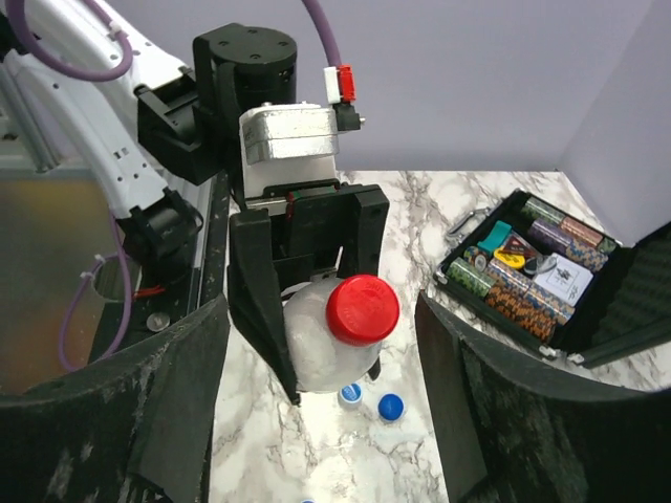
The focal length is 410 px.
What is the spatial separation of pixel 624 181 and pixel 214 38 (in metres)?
0.779

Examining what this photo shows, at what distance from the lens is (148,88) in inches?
12.82

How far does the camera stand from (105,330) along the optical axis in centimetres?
54.4

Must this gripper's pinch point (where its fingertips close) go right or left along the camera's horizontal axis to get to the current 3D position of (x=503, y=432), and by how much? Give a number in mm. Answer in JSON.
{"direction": "right", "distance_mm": 36}

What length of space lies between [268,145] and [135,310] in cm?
45.9

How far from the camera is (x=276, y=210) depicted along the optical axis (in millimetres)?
251

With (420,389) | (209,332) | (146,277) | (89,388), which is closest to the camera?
(89,388)

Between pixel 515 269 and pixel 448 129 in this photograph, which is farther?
pixel 448 129

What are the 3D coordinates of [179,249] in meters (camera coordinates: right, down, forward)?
(-0.216, -0.005, 0.561)

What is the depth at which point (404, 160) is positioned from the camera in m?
0.866

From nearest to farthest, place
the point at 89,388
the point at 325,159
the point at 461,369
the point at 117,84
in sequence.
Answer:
the point at 89,388 → the point at 461,369 → the point at 325,159 → the point at 117,84

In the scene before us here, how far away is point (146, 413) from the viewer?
8.6 centimetres

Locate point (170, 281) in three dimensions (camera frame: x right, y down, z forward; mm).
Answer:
(-240, 40, 586)

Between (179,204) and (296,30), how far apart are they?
343mm

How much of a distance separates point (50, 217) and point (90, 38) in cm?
43.9

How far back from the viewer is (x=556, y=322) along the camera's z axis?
580 mm

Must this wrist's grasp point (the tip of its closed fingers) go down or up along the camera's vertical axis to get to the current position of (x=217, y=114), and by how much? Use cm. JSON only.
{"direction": "up", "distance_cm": 11.6}

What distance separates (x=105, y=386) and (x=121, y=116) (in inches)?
13.70

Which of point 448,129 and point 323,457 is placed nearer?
point 323,457

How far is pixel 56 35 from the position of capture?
0.348 metres

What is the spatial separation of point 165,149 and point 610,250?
2.280 ft

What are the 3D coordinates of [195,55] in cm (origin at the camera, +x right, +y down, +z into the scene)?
(-9.5, -13.3, 27.3)

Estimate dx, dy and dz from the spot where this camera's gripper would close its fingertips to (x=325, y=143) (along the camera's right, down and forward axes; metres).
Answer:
(0.000, -0.075, 0.057)

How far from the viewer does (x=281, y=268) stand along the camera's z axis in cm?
28.1

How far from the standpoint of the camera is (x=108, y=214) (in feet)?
2.239

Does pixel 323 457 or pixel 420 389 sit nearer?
pixel 323 457

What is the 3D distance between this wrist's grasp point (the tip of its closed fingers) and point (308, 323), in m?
0.087
